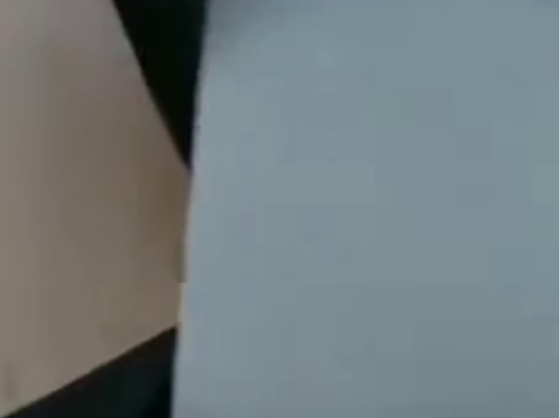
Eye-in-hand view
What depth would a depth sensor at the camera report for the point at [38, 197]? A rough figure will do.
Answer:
15cm
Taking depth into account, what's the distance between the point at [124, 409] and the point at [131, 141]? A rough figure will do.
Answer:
8cm
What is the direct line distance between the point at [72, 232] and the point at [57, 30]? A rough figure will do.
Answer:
4cm
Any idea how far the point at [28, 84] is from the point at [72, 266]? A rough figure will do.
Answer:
4cm
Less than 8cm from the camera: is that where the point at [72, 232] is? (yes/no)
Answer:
no
